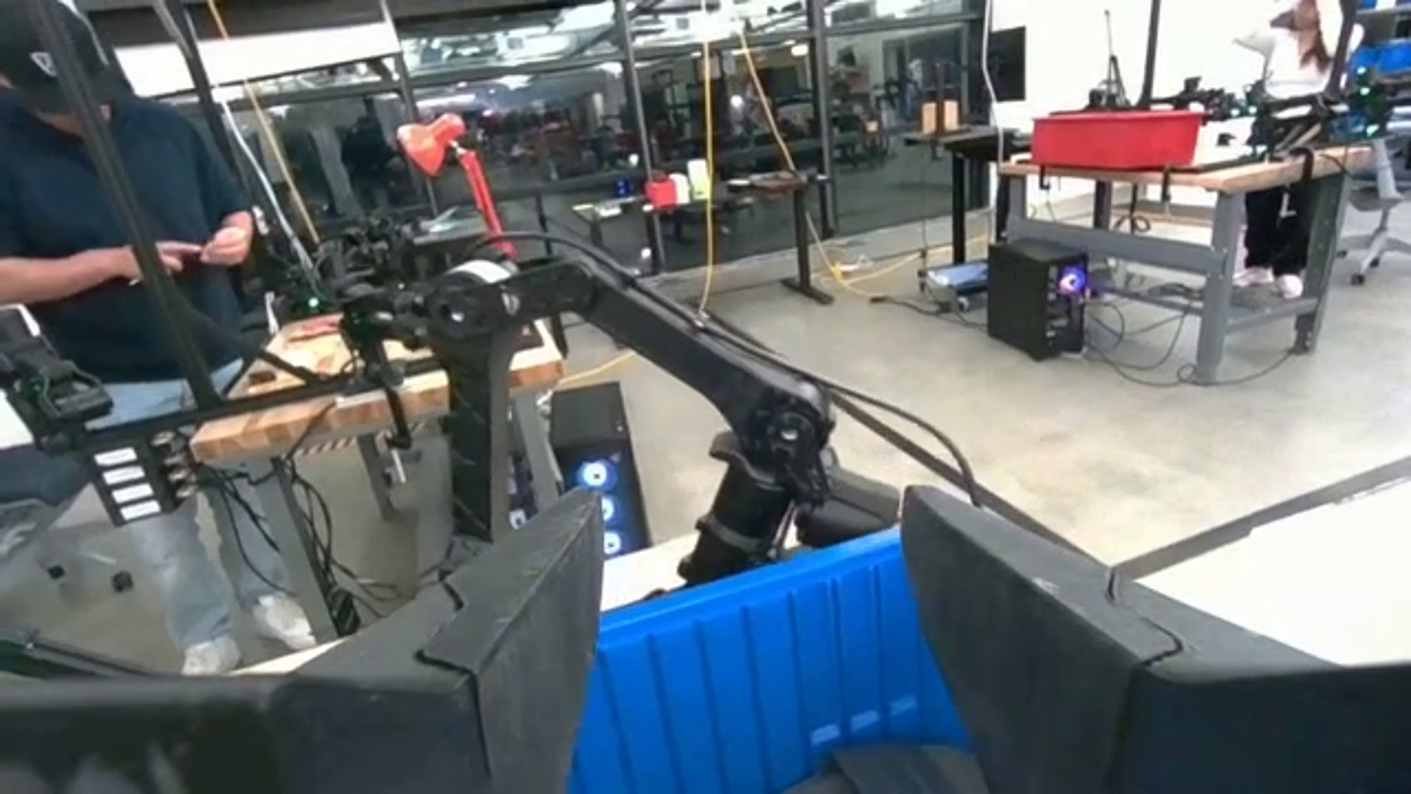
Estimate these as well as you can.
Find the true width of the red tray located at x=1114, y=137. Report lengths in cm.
24 cm
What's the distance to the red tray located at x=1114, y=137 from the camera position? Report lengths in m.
2.95 m
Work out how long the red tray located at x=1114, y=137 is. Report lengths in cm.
65 cm
